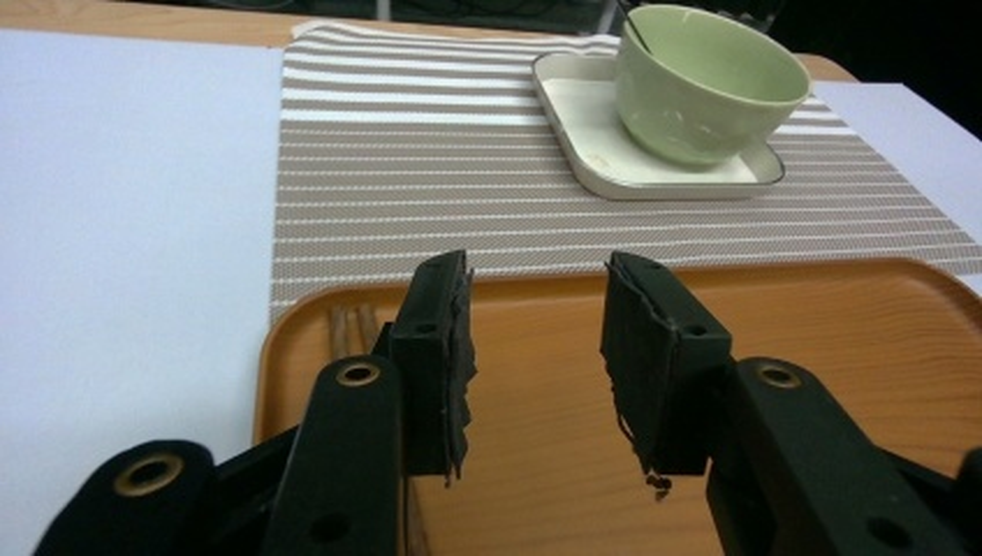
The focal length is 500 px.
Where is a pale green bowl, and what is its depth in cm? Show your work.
Pixel: (709, 116)
Endpoints: (616, 62), (786, 118)
Size in pixels = sqrt((786 - 616)^2 + (118 - 62)^2) = 179 px
Real size ≈ 10.4 cm
Distance from the camera = focal length * real size / size in pixels = 500 * 10.4 / 179 = 29.1 cm
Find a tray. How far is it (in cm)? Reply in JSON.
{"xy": [874, 320], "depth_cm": 27.0}
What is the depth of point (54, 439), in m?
0.170
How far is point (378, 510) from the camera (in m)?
0.050
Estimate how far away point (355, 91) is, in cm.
32.2
